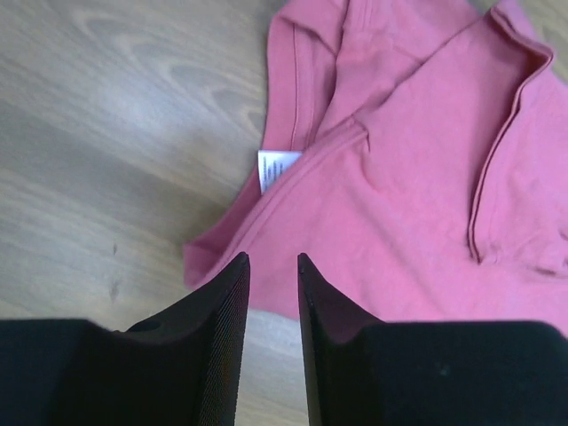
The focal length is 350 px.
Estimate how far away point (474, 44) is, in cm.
24.0
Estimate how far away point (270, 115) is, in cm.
21.2
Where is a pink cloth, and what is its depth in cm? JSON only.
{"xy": [422, 197], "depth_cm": 24.0}
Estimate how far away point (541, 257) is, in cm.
28.1
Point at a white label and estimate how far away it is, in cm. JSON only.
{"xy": [272, 161], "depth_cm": 21.3}
